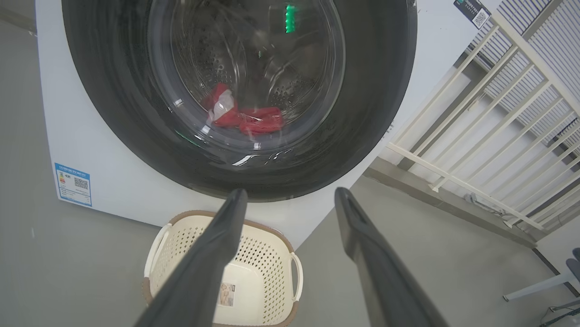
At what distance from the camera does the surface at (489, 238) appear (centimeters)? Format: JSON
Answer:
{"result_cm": 175.0}
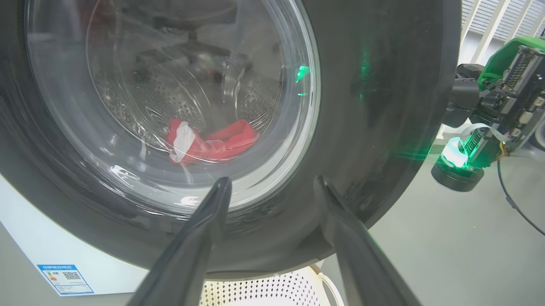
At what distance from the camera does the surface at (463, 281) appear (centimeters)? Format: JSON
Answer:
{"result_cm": 60.5}
